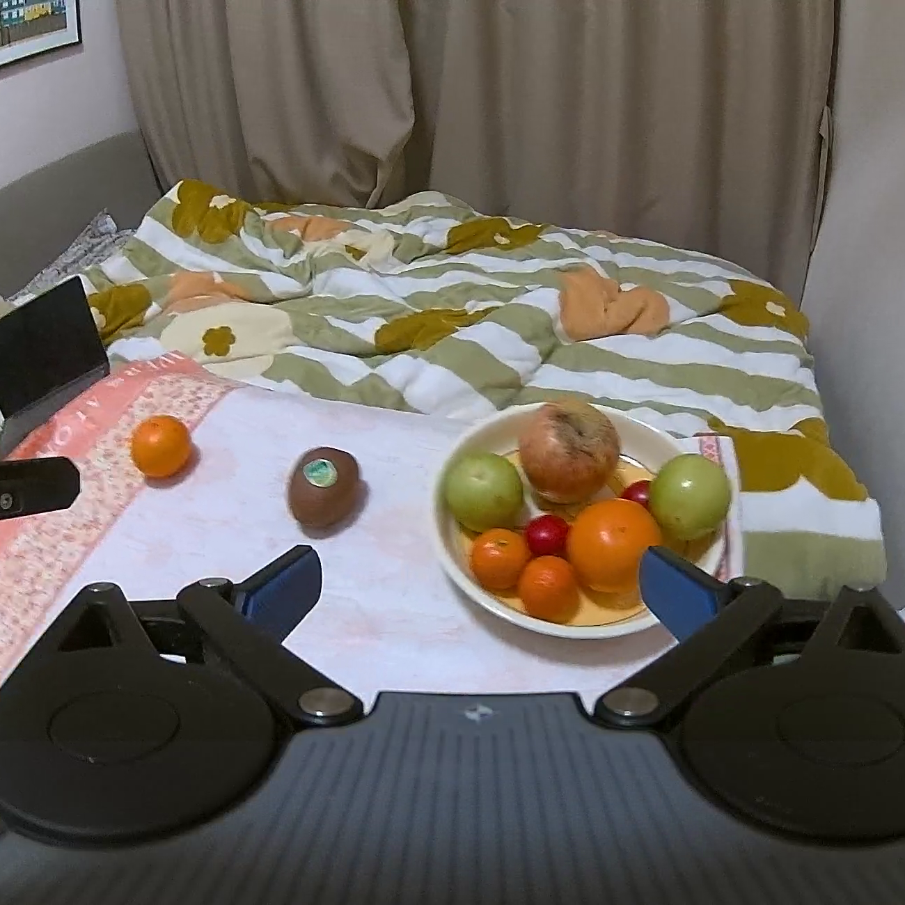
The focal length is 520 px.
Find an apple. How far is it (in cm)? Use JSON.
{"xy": [482, 488], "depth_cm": 32.5}
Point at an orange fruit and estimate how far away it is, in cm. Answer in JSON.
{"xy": [610, 539], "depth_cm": 29.2}
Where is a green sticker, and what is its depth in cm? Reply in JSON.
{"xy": [320, 473], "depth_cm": 34.7}
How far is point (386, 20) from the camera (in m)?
1.003
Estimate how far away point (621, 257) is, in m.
1.138
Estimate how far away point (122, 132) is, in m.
1.247
